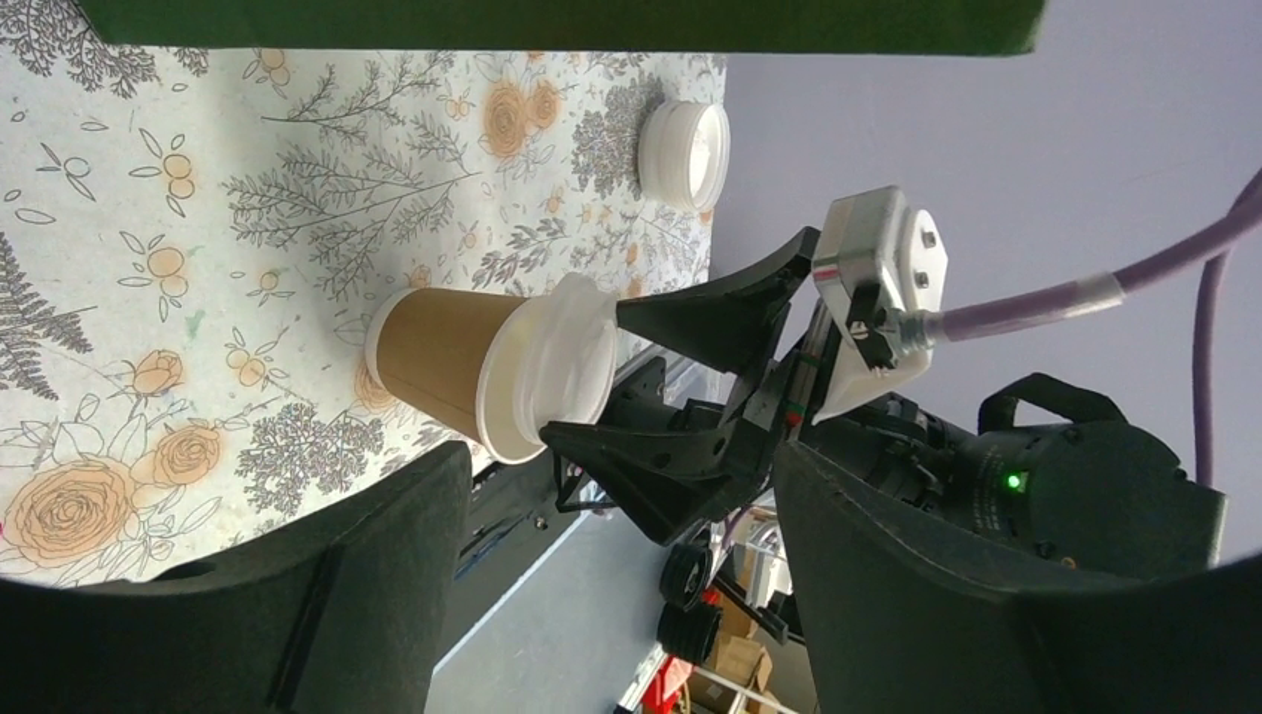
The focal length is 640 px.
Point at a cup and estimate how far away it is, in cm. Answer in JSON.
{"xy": [497, 360], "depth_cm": 29.0}
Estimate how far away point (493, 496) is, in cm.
48.1
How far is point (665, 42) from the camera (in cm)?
13.0
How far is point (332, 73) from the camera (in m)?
0.286
